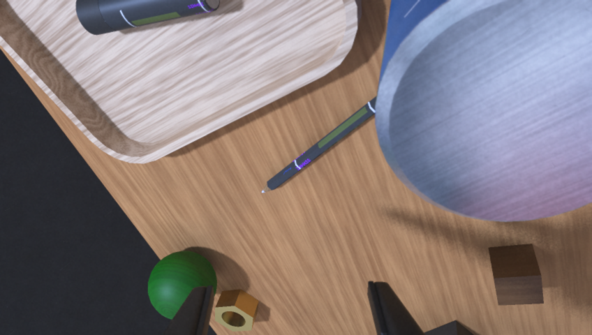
> I want to know how far the spot at pixel [361, 311] is from the camera. Use cm.
35.0 cm
> Compute the depth of the ball at [179, 280] in camera coordinates. Use cm.
31.2 cm
> Guess how far the pencil at [322, 145] is from the lens. Use cm.
25.6 cm
> Say the depth of the battery at [136, 12]. Use cm.
21.3 cm
> What's the distance to the can at [489, 105] from the camera position? Use cm.
11.3 cm
> What depth does the camera see the cube at [516, 275] at? Use cm.
26.0 cm
